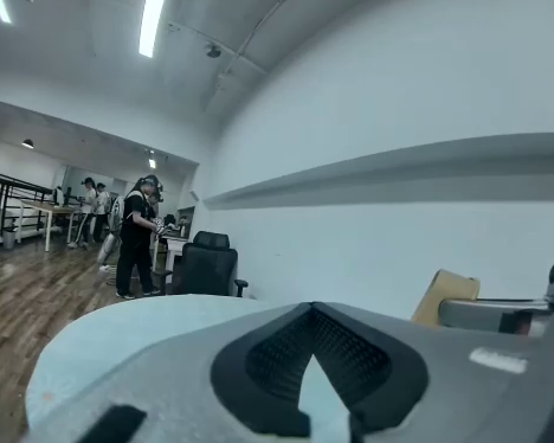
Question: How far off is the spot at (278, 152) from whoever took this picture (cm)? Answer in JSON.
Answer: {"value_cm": 120.3}

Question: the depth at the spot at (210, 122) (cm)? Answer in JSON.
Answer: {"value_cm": 311.4}

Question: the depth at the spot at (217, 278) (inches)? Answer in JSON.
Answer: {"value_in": 62.5}

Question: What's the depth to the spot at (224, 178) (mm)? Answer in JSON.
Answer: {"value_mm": 2134}

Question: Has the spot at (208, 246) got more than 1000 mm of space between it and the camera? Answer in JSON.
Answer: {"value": true}

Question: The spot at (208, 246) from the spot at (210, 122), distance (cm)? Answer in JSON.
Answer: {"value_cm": 262.3}

